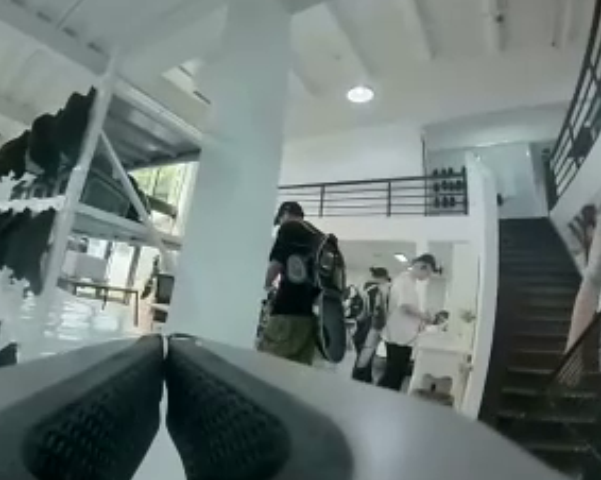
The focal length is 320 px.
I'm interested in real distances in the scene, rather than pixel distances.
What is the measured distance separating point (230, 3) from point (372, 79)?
734.9 cm

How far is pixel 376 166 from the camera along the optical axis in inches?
308.97

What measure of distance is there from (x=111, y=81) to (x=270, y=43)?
0.733m

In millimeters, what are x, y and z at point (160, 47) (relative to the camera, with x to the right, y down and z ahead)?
(-797, -1191, 1613)

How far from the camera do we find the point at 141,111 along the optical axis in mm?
995

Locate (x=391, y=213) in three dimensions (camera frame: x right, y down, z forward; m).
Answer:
(2.053, -0.552, 7.619)

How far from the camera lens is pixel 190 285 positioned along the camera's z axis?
41.63 inches

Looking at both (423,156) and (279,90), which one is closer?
(279,90)

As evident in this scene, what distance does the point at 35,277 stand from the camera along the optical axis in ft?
2.347

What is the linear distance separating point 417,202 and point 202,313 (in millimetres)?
7230

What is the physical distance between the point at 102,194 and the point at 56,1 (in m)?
1.681

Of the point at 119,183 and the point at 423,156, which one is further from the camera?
the point at 423,156

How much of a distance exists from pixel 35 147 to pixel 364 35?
7019 mm

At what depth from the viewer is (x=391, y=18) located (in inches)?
225.10

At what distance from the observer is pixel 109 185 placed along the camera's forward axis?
1.029 m

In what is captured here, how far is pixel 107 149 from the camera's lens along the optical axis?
84.4 cm

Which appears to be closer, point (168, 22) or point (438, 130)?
point (168, 22)

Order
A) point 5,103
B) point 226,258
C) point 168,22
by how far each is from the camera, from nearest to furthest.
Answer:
1. point 226,258
2. point 168,22
3. point 5,103

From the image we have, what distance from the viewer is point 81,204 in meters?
0.792

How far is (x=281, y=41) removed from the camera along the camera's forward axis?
131.2 centimetres

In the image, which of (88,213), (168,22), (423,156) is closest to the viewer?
(88,213)

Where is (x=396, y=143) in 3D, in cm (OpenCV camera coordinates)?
(234.5, -217.9, 777.4)

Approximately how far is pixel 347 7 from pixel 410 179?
12.529 feet
